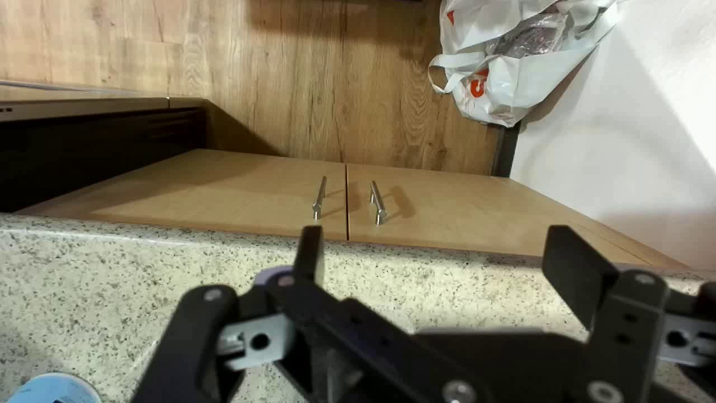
Check: the spot at pixel (438, 207) nearer than 30 centimetres to camera? Write 1 for yes and 0 for no.
0

Find the depth of the speckled counter at (111, 291). Use a full sentence.
The z-distance from the camera to the speckled counter at (111, 291) is 39.7 centimetres.

Which has the larger depth value, the spot at pixel (54, 172) or the spot at pixel (492, 357)? Use a full sentence.
In this photo, of the spot at pixel (54, 172) and the spot at pixel (492, 357), the more distant one is the spot at pixel (54, 172).

Find the depth of the spot at pixel (201, 301). Use a full sentence.
The spot at pixel (201, 301) is at a depth of 10.4 centimetres.

Estimate the real-world distance between the spot at pixel (196, 223) and the speckled counter at (111, 291). Use a full sentence.
Measured point to point, the spot at pixel (196, 223) and the speckled counter at (111, 291) are 12.9 centimetres apart.

The spot at pixel (382, 322) is how far from the camera? Use a full sentence.
From where the picture was taken, the spot at pixel (382, 322) is about 9.2 centimetres away.

If you measured from the camera, would the spot at pixel (196, 223) or the spot at pixel (5, 257) be closer? Use a full sentence.
Looking at the spot at pixel (196, 223) and the spot at pixel (5, 257), the camera sits closer to the spot at pixel (5, 257).

How distant is the spot at pixel (5, 257) from the spot at pixel (492, 357)? Reply in plain English.
Straight-line distance, the spot at pixel (492, 357) to the spot at pixel (5, 257): 46.8 centimetres.

